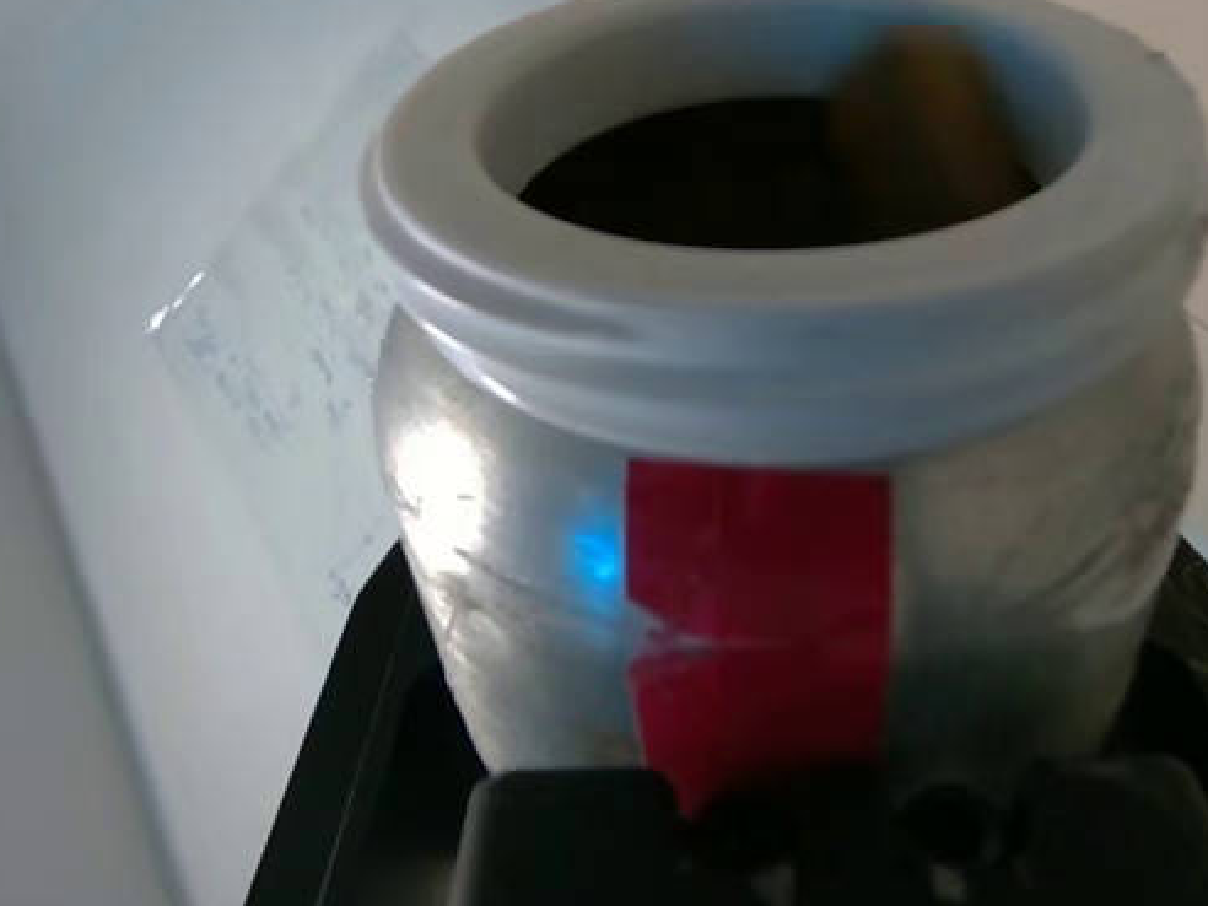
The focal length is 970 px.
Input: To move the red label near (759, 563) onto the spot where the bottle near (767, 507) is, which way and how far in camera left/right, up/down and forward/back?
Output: 0.0 cm to the right, 0.3 cm up, 0.0 cm forward
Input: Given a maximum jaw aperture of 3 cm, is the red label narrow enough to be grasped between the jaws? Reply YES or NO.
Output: YES
